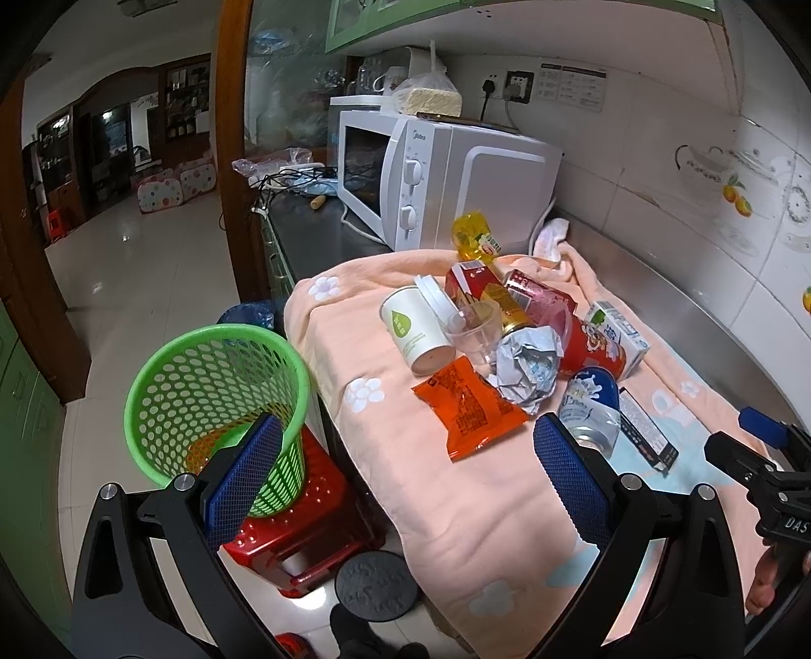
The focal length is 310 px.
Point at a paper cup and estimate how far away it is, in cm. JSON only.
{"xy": [416, 335], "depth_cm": 32.4}
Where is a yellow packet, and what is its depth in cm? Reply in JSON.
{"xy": [474, 239], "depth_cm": 42.5}
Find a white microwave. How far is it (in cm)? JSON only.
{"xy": [446, 183], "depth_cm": 41.6}
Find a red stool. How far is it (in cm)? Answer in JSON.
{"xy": [304, 527], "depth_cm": 44.2}
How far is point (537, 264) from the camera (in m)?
0.525
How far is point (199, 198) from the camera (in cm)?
299.6
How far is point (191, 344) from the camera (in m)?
0.397
